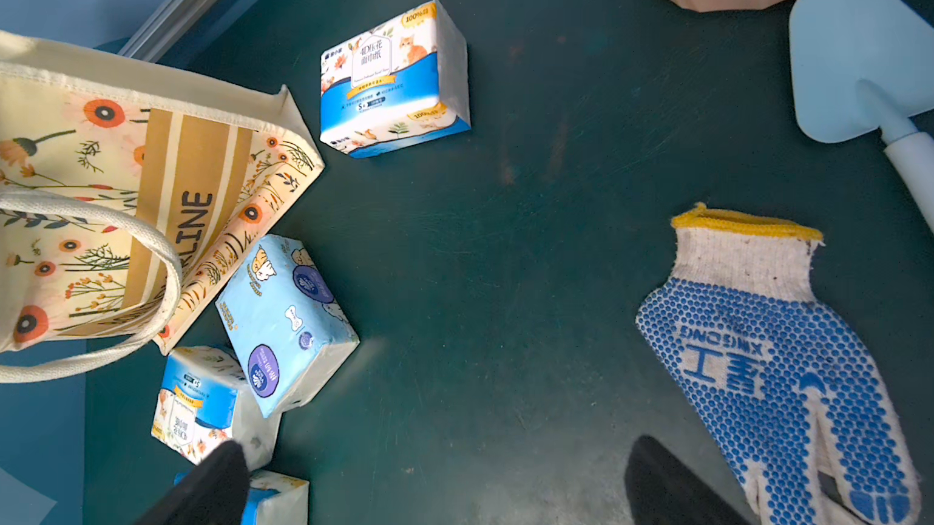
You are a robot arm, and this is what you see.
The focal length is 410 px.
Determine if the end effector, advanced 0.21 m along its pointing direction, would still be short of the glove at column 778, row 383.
Nope

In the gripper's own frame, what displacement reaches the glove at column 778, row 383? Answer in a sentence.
You'd move 0.204 m to the right, 0.089 m down and 0.117 m forward.

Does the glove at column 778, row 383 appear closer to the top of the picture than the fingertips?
Yep.

